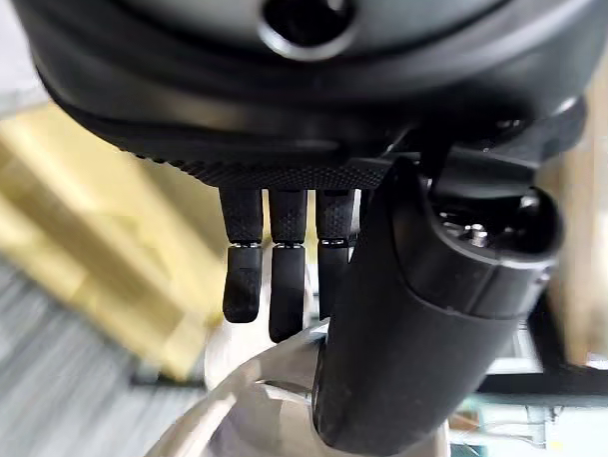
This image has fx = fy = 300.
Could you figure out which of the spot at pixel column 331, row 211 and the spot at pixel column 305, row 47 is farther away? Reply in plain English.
The spot at pixel column 331, row 211 lies farther out.
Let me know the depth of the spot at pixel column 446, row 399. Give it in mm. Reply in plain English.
About 59 mm from the camera.
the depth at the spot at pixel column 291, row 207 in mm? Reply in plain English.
Depth: 140 mm.
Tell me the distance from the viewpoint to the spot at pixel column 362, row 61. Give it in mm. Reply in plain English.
Roughly 43 mm from the viewpoint.
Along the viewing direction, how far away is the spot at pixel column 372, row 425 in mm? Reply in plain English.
The depth is 69 mm.
